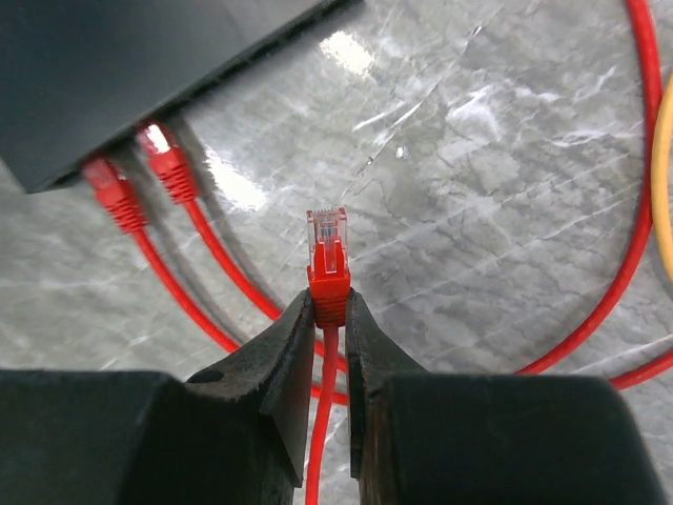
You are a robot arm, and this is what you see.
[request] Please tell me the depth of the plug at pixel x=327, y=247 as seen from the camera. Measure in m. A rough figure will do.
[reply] 0.13
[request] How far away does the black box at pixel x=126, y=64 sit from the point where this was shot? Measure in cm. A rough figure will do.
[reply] 15
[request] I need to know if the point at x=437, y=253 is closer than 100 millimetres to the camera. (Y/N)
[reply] N
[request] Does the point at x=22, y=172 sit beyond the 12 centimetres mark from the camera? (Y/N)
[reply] Y
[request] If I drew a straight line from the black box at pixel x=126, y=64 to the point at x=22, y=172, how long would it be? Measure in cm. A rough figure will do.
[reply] 6
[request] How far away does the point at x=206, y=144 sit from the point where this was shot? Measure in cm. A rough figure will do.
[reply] 19
